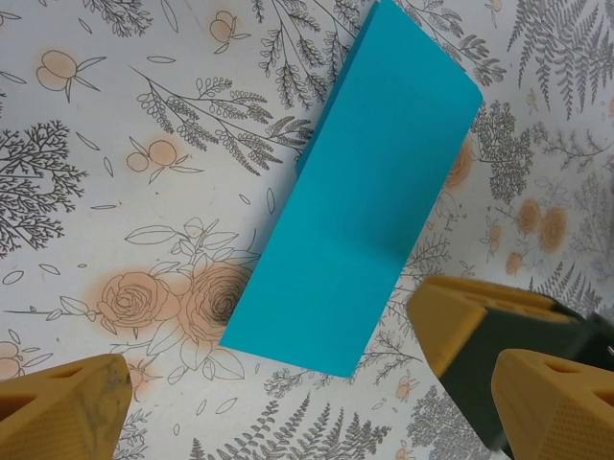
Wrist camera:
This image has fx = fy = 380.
- What planar nudge makes the fingers point straight at the blue paper at <399, 114>?
Options: right by 0.05 meters, down by 0.04 meters | left by 0.05 meters, down by 0.04 meters | right by 0.05 meters, up by 0.04 meters | left by 0.05 meters, up by 0.04 meters
- right by 0.05 meters, up by 0.04 meters
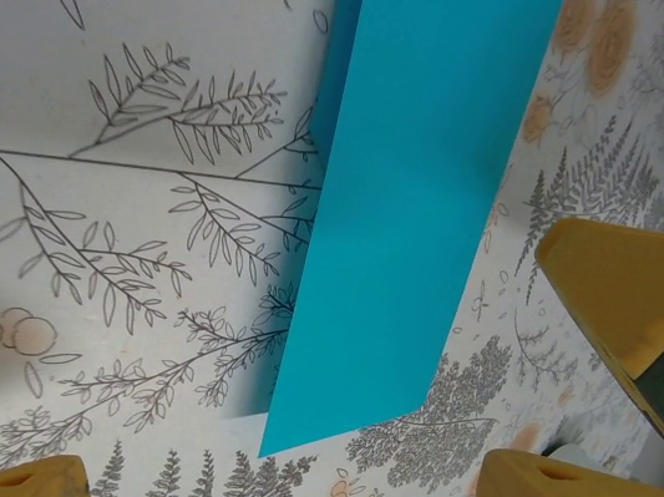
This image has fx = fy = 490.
- What planar nudge makes the fingers point straight at the blue paper at <442, 72>?
Options: left by 0.05 meters, down by 0.07 meters | right by 0.05 meters, up by 0.07 meters | right by 0.05 meters, down by 0.07 meters | left by 0.05 meters, up by 0.07 meters
- right by 0.05 meters, up by 0.07 meters
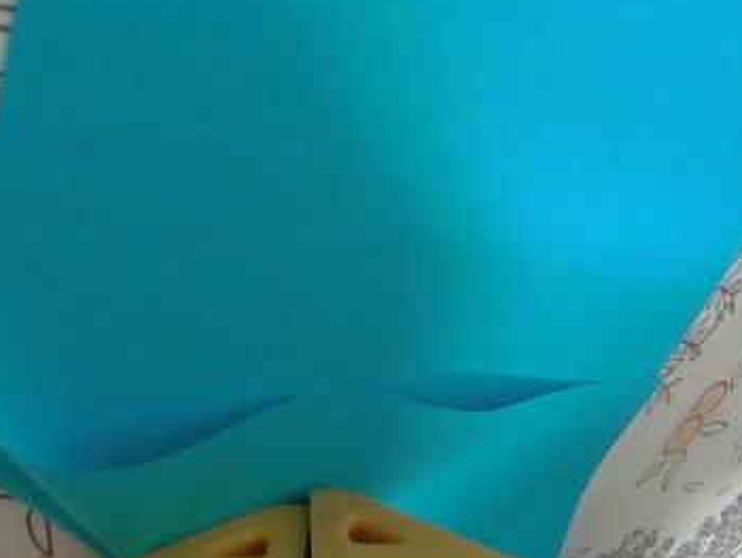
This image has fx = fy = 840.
- What planar nudge makes the fingers point straight at the thin turquoise-blue paper sheet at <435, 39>?
Options: right by 0.01 meters, up by 0.06 meters | right by 0.01 meters, down by 0.06 meters
- right by 0.01 meters, up by 0.06 meters
